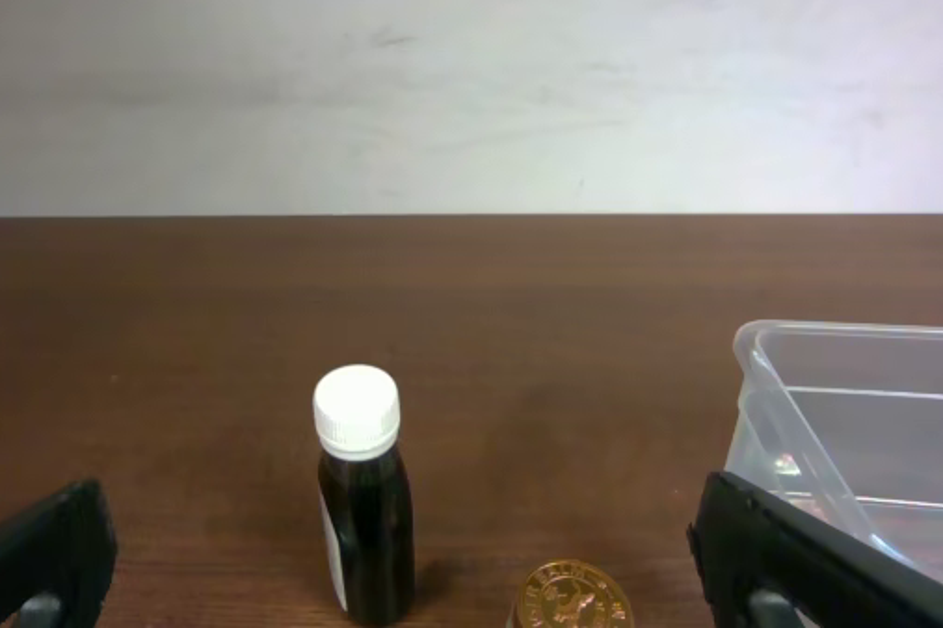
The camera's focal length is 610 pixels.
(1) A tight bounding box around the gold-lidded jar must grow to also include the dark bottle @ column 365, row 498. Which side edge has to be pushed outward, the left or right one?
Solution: left
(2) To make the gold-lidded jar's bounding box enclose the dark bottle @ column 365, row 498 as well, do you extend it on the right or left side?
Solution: left
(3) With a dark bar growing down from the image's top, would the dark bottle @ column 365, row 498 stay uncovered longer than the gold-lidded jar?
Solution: no
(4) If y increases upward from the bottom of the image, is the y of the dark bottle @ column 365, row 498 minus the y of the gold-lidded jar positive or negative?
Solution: positive
